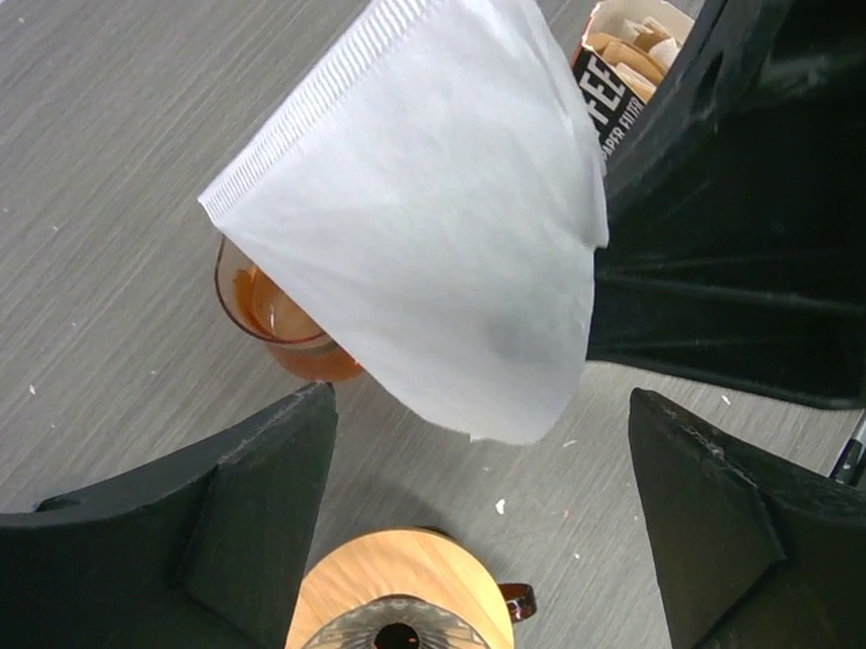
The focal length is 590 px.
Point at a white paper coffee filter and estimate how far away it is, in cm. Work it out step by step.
Position in the image: (408, 201)
Edges: (315, 67), (590, 311)
Apparent span = √((590 − 315)² + (311 − 67)²) = 368 px
True span ≈ 6.8 cm
Depth = focal length × true span / apparent span = 590 × 6.8 / 368 = 10.9 cm
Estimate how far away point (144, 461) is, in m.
0.384
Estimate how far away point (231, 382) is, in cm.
39.9
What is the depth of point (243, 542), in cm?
9.5
